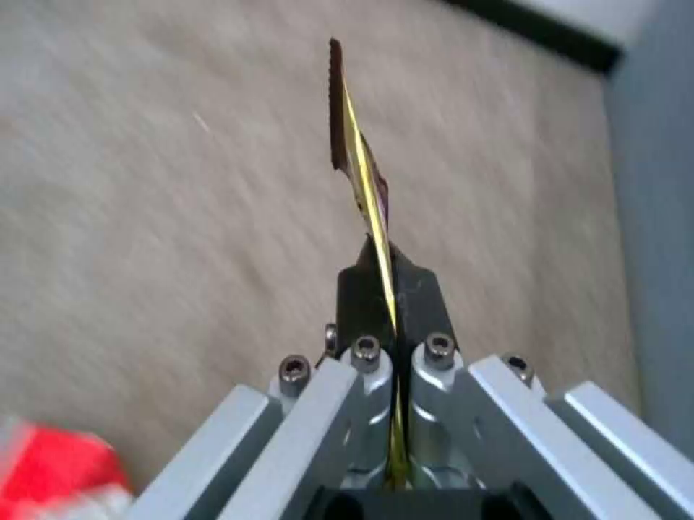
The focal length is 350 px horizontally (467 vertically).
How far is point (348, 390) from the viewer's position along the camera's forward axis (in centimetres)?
7.8

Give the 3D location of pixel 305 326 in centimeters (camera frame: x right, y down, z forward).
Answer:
(-4.1, 4.8, 35.3)

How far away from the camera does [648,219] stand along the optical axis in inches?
18.72

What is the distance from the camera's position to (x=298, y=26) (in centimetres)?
62.1

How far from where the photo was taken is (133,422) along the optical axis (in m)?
0.286

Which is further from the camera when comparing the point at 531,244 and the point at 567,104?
the point at 567,104

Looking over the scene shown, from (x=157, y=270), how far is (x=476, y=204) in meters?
0.392

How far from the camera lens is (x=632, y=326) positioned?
0.422 m

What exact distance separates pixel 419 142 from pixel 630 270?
30.9 cm

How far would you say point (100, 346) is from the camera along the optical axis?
0.310 meters

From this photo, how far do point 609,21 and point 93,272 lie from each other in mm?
833

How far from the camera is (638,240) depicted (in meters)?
0.484

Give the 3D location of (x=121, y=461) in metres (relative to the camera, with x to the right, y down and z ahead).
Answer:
(-0.175, 0.116, 0.273)

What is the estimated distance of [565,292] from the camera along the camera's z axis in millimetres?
431

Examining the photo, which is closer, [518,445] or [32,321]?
[518,445]

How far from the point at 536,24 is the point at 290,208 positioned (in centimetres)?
56.8

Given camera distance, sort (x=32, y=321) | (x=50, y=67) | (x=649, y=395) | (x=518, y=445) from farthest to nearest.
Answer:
(x=50, y=67), (x=649, y=395), (x=32, y=321), (x=518, y=445)

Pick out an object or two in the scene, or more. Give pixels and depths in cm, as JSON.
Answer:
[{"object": "thin yellow-brown snack wrapper", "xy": [361, 174], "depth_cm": 13.4}, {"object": "red packet", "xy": [50, 469], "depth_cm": 24.4}]
